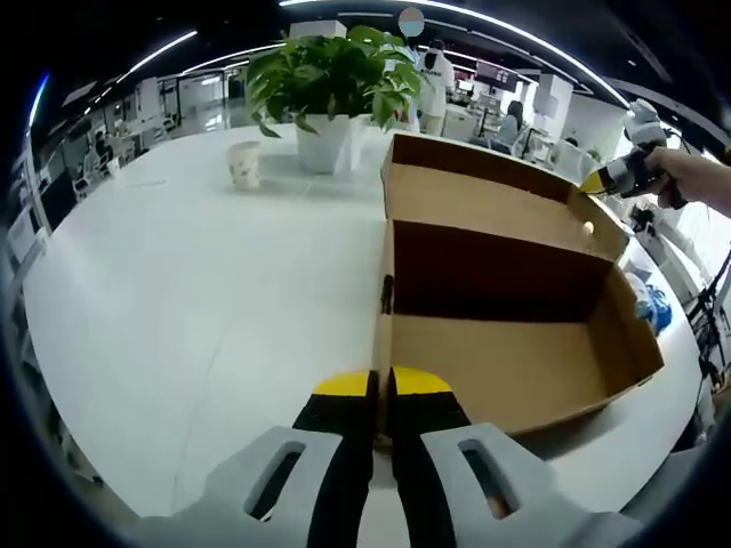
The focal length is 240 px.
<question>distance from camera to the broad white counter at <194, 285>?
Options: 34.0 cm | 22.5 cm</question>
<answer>22.5 cm</answer>
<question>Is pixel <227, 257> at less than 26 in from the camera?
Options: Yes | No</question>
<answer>Yes</answer>
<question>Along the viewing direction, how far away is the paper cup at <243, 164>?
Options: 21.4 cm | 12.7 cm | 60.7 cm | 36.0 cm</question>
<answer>36.0 cm</answer>
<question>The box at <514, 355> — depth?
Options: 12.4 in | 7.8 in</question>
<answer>7.8 in</answer>
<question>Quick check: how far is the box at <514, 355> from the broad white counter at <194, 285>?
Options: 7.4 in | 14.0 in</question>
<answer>14.0 in</answer>
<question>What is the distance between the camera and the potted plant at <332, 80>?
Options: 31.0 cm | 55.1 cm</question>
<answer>31.0 cm</answer>
